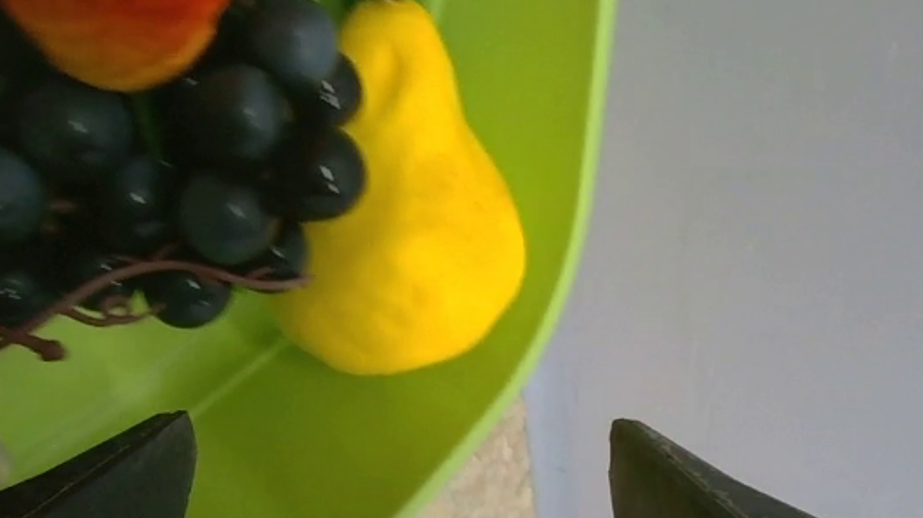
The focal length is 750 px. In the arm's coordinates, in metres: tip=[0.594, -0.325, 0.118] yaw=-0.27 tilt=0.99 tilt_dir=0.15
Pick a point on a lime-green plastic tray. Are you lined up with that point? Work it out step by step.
Lime-green plastic tray: pixel (331, 449)
Going straight down, the gripper lands at: (134, 311)
Offset right in the picture ≈ 0.023 m
Offset up in the picture ≈ -0.037 m
Picture right, in the arm's axes = (cos(yaw), sin(yaw)) = (cos(-0.27), sin(-0.27)) = (0.964, -0.267)
Picture up, in the arm's axes = (-sin(yaw), cos(yaw)) = (0.267, 0.964)
Move = offset right × picture right + offset up × picture up = 0.023 × (0.964, -0.267) + (-0.037) × (0.267, 0.964) = (0.012, -0.042) m
Target = tip + move = (0.594, -0.325) + (0.012, -0.042) = (0.606, -0.367) m
Distance to move = √(0.012² + (-0.042)²) = 0.044 m
Lined up (within 0.02 m)? 0.044 ≥ 0.02, so no
